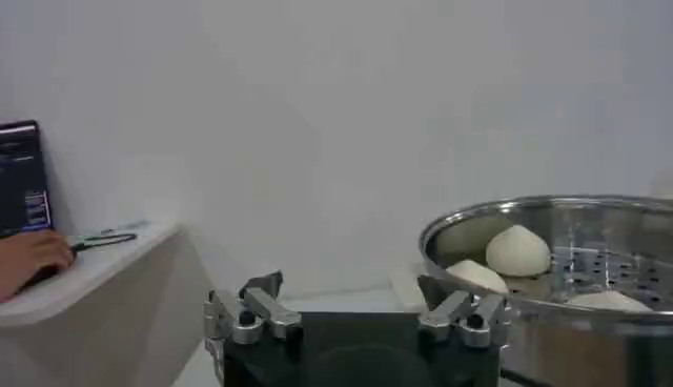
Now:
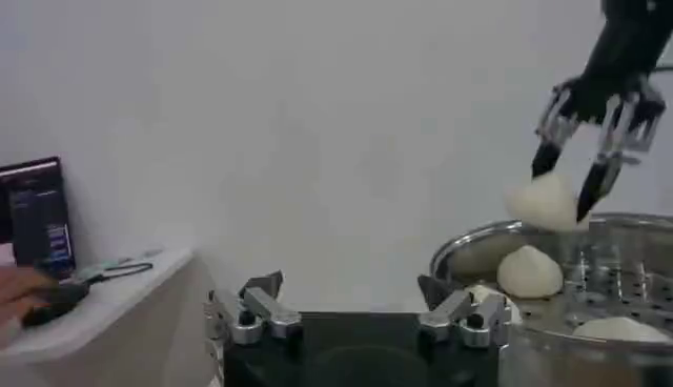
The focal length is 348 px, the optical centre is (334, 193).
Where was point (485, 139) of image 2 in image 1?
[480, 120]
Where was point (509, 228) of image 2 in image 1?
[501, 208]
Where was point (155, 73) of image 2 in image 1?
[142, 36]
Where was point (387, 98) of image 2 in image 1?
[383, 73]
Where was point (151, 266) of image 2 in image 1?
[135, 237]
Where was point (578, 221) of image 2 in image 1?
moved
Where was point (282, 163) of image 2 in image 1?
[272, 137]
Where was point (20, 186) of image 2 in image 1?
out of view
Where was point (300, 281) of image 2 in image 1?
[287, 258]
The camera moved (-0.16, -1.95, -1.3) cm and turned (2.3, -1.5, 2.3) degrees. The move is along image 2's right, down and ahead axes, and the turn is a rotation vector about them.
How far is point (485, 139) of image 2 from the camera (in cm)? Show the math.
Same point in image 1: (480, 120)
Lens distortion: small
With the camera's turn undone = (480, 120) rotated by (-2.3, 1.5, -2.3) degrees = (487, 128)
Disparity in y = 128 - 139 = -11 px
Pixels from centre = 128 - 193 = -65 px
Depth = (focal length * move down - pixels from centre * move ahead) / disparity = (348 * (-1.95) - (-65) * (-1.3)) / (-11) = (-678.6 - 84.5) / (-11) = -763.1 / (-11) = 69.4 cm
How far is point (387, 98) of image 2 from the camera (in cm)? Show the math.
Same point in image 1: (383, 73)
Lens distortion: small
With the camera's turn undone = (383, 73) rotated by (-2.3, 1.5, -2.3) degrees = (387, 86)
Disparity in y = 86 - 98 = -12 px
Pixels from centre = 86 - 193 = -107 px
Depth = (focal length * move down - pixels from centre * move ahead) / disparity = (348 * (-1.95) - (-107) * (-1.3)) / (-12) = (-678.6 - 139.1) / (-12) = -817.7 / (-12) = 68.1 cm
